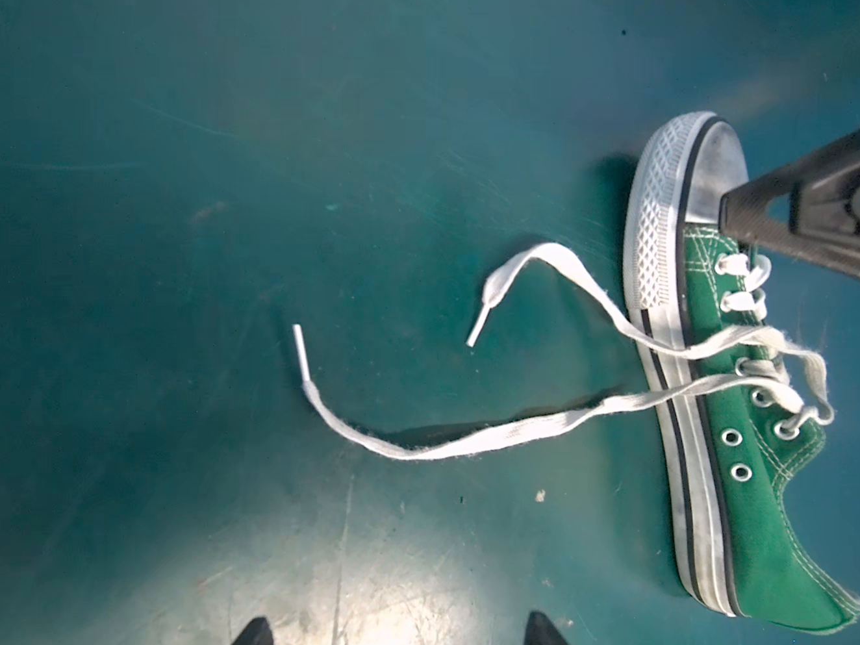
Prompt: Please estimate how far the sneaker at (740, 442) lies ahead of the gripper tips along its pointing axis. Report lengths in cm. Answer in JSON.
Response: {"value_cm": 11.5}

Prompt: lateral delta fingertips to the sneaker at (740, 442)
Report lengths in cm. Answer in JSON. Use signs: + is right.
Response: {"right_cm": 17.4}

